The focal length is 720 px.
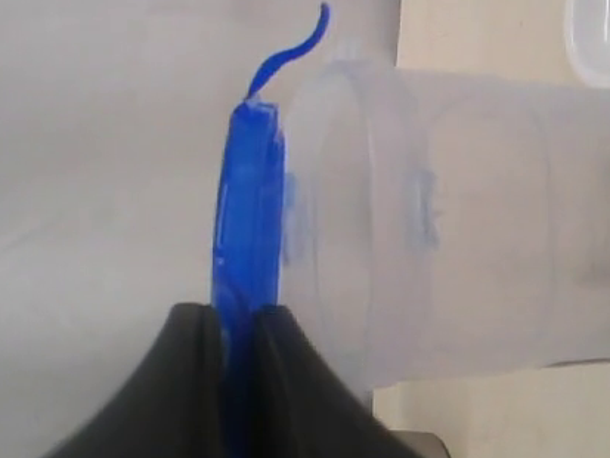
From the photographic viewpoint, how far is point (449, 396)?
1.615 feet

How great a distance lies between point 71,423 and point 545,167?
1.539 feet

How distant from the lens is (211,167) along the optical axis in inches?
21.11

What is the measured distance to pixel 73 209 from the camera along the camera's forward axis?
515mm

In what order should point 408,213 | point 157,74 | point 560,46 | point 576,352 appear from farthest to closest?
point 157,74
point 560,46
point 576,352
point 408,213

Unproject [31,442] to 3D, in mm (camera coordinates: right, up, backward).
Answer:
(-203, -158, -534)

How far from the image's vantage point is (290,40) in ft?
1.754

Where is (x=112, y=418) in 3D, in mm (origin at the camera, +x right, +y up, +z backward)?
(-22, -21, -82)

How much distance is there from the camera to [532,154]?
0.160 meters

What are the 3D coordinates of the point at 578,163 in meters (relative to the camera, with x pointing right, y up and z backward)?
(0.058, 0.014, -0.163)

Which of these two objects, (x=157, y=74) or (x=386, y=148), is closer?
(x=386, y=148)

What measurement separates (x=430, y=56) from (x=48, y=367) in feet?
1.161

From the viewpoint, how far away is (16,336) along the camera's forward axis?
0.519 m

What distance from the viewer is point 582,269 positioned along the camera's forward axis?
0.162 metres

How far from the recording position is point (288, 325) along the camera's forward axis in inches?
4.48

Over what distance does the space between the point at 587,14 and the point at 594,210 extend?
0.214 meters

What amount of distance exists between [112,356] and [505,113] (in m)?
0.438

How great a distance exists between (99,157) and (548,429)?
336 millimetres

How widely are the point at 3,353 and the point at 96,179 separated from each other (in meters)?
0.144

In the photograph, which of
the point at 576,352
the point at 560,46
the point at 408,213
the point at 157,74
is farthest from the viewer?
the point at 157,74

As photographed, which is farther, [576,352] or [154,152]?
[154,152]

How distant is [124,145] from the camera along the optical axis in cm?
51.7
